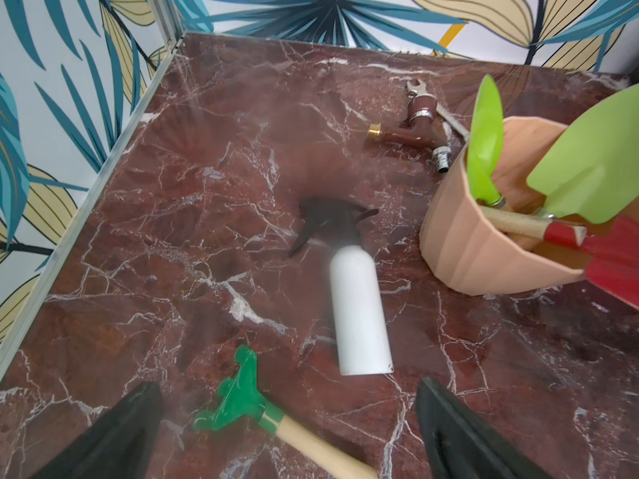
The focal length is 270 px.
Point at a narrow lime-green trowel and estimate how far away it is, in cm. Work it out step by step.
Position in the image: (486, 140)
Opposite edges: (483, 201), (486, 75)
Apparent size = sqrt((486 - 483)**2 + (201 - 75)**2) = 126 px
Physical size ~ 10.7 cm
Distance from the camera = focal length * physical size / apparent size = 270 * 10.7 / 126 = 22.9 cm
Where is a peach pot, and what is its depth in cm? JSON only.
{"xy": [460, 244], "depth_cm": 23.4}
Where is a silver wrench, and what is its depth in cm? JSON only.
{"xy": [446, 115], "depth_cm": 40.2}
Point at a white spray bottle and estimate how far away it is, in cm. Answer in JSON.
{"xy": [358, 306], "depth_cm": 25.2}
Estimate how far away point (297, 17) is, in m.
0.486
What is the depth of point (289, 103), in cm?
42.5
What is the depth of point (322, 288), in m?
0.305
